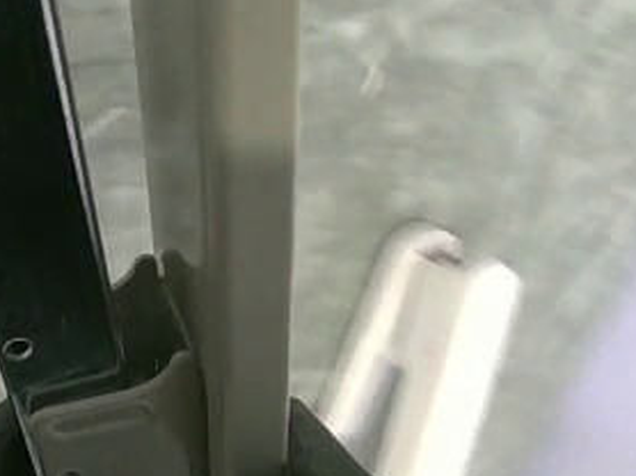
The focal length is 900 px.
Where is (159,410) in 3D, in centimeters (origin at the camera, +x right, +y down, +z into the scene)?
(-1.9, 2.1, 10.6)

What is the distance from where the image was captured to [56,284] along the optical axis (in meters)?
0.093

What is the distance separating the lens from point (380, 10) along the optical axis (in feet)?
0.816

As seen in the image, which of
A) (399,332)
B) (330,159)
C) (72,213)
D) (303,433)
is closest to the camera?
(72,213)

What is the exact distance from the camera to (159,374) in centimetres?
10.4

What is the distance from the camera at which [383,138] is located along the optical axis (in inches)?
10.88

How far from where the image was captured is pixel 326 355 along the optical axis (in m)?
0.315

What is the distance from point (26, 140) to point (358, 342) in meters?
0.242

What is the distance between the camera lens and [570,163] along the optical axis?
0.368 meters

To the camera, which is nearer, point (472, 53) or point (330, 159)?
point (330, 159)

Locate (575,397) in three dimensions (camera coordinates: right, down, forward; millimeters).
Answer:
(141, 89, 519)

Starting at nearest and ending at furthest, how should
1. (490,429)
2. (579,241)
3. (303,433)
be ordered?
(303,433)
(579,241)
(490,429)

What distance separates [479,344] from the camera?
0.297 metres

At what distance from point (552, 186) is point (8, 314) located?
303 mm

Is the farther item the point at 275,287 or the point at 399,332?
the point at 399,332

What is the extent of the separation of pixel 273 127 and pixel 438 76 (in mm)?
204

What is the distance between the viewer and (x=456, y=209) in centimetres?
32.6

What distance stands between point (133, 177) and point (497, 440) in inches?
12.32

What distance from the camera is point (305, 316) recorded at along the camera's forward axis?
0.295m

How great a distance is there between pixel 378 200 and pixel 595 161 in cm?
13.1

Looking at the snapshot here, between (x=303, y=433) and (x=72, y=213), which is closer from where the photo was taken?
(x=72, y=213)

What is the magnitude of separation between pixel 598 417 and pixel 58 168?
495mm

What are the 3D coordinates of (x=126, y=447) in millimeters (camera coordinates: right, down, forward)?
(-23, 26, 107)
